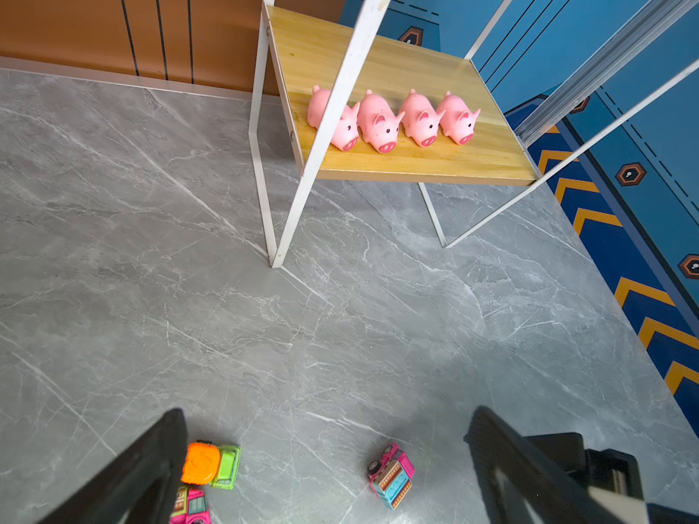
In this image, the depth of the spot at [272, 364] is roughly 12.2 in.
The estimated depth of the spot at [7, 444] from the camera is 8.2 in.
The distance from the camera to the spot at [57, 478] minus the distance to the spot at [119, 460] comes out to 5.8 in.
The spot at [119, 460] and the spot at [57, 478] sit about 9.8 in from each other.
Of the pair the spot at [504, 455] and the spot at [63, 420], the one farther out is the spot at [63, 420].
From the viewpoint of this photo, the spot at [383, 477] is 11.1 in away.
The distance of the spot at [383, 477] from the spot at [504, 455] is about 9.6 in.
